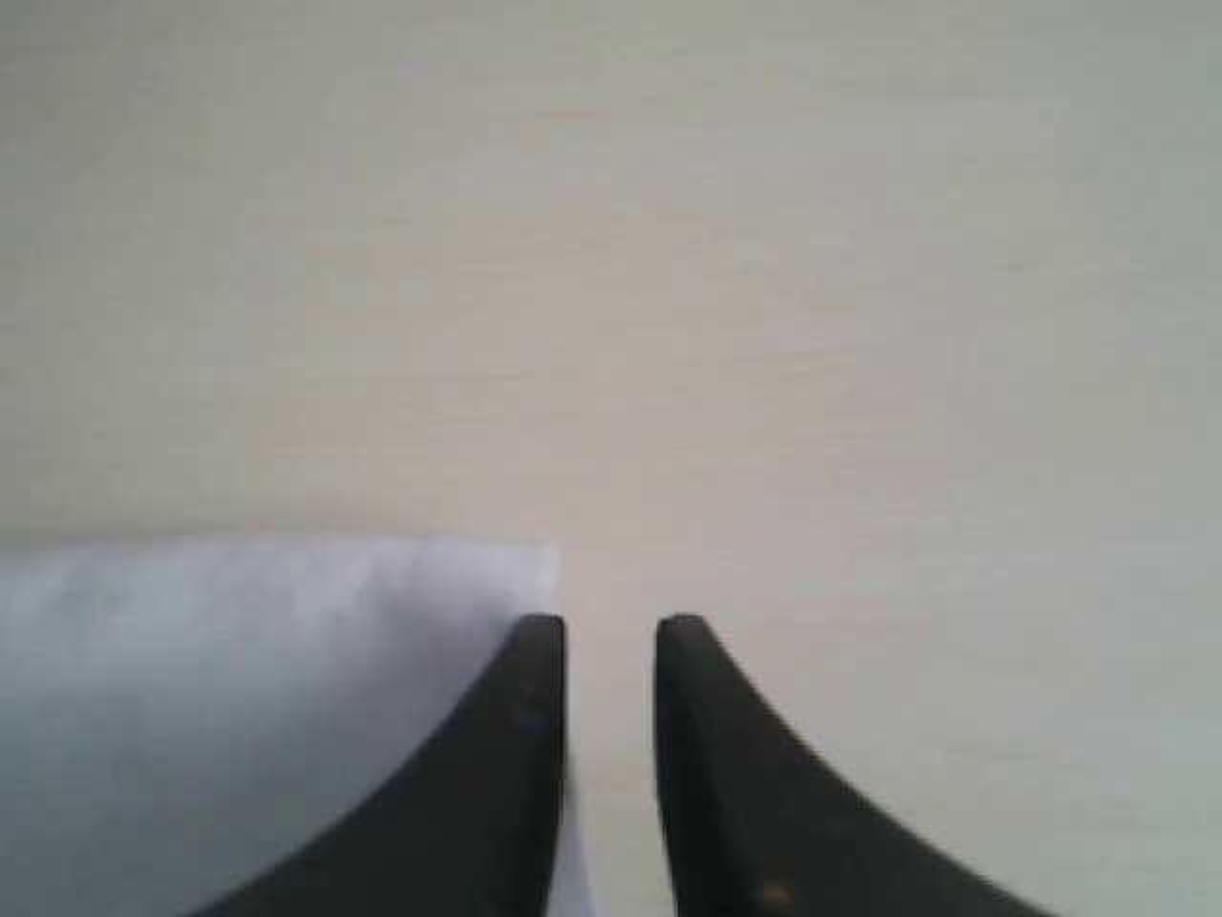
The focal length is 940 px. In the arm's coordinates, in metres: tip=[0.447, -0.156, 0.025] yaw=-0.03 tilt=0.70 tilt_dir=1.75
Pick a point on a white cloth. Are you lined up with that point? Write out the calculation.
White cloth: at (210, 696)
Going straight down, the gripper lands at: (649, 692)
Offset right in the image ≈ -0.078 m
Offset up in the image ≈ 0.000 m
Image right, in the arm's axes = (cos(yaw), sin(yaw)) = (cos(-0.03), sin(-0.03)) = (1.000, -0.030)
Image up, in the arm's axes = (-sin(yaw), cos(yaw)) = (0.030, 1.000)
Move = offset right × image right + offset up × image up = -0.078 × (1.000, -0.030) + 0.000 × (0.030, 1.000) = (-0.078, 0.002) m
Goal = tip + move = (0.447, -0.156) + (-0.078, 0.002) = (0.369, -0.154) m
Distance to move = √((-0.078)² + 0.002²) = 0.078 m
Lined up (within 0.02 m)? 0.078 ≥ 0.02, so no
